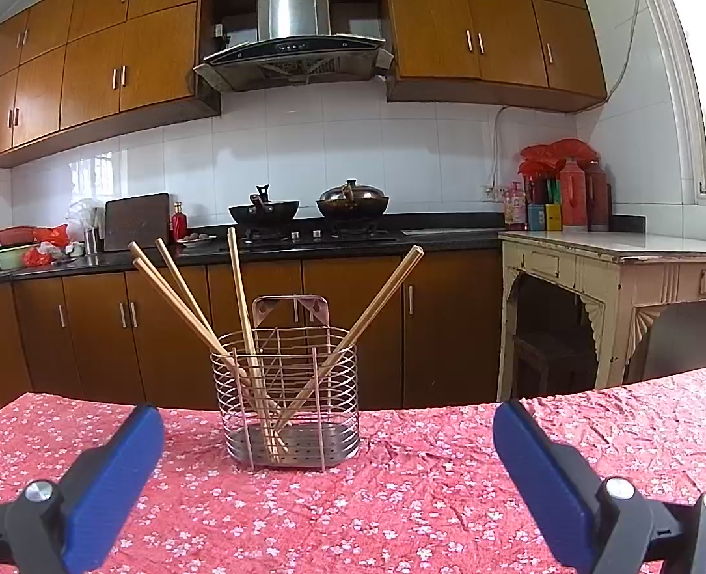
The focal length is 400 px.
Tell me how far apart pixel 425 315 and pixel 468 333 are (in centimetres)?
19.1

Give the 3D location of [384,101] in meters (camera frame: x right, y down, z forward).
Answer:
(0.166, -0.935, 1.864)

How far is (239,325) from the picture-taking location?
4.850ft

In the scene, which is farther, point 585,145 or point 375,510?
point 585,145

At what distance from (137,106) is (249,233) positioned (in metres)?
0.811

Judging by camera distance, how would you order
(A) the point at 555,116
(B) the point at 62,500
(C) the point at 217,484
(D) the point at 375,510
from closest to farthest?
(B) the point at 62,500
(D) the point at 375,510
(C) the point at 217,484
(A) the point at 555,116

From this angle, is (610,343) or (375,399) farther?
(375,399)

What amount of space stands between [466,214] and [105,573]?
1.997m

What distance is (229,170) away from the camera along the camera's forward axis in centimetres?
190.2

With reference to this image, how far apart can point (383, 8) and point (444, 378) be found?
5.616 feet

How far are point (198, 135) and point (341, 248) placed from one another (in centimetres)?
109.2

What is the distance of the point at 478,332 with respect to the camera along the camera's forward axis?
1.502 metres

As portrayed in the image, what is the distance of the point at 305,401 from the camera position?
382 mm

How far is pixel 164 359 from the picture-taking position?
149.2cm

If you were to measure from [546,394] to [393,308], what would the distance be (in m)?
0.637

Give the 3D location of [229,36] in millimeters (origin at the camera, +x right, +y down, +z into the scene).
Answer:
(-641, -1354, 1769)

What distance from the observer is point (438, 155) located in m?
1.914

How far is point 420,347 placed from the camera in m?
1.510

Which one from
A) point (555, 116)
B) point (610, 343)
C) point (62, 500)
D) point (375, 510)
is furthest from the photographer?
point (555, 116)

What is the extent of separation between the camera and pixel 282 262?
1.436 metres

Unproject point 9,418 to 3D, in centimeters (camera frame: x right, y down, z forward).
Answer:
(-49.2, 18.9, 39.3)

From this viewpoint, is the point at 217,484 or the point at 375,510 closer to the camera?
the point at 375,510

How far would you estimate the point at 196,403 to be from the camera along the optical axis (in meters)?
1.535
